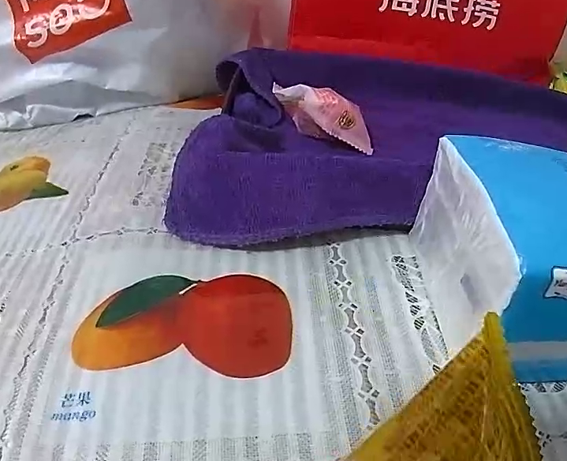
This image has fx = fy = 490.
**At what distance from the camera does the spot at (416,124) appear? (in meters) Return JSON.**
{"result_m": 0.336}

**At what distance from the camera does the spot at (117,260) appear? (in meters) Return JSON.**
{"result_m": 0.204}

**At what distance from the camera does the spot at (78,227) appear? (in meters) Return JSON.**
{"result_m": 0.226}

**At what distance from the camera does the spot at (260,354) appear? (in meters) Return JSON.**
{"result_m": 0.161}

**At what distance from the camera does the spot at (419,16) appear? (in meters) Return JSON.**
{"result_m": 0.358}

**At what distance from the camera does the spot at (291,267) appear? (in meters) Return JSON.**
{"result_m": 0.199}

